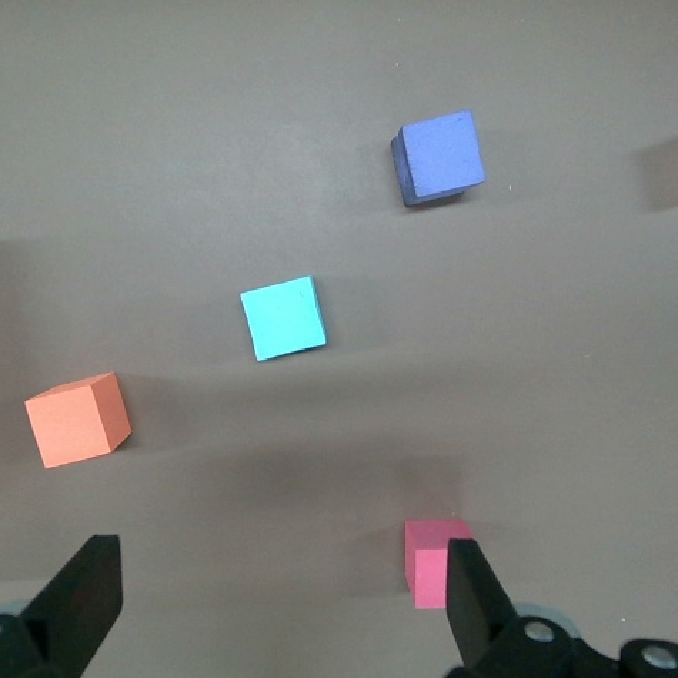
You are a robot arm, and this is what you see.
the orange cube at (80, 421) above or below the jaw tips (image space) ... above
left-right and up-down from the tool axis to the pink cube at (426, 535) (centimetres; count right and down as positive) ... [11.0, 15.5]
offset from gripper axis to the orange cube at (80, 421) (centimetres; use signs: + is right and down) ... [-19.6, 3.3]
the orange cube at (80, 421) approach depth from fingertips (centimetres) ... 30.5
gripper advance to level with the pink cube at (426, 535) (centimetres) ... 35.1
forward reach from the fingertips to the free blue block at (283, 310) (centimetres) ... 30.8
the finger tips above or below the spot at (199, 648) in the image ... above
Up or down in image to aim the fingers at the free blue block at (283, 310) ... up
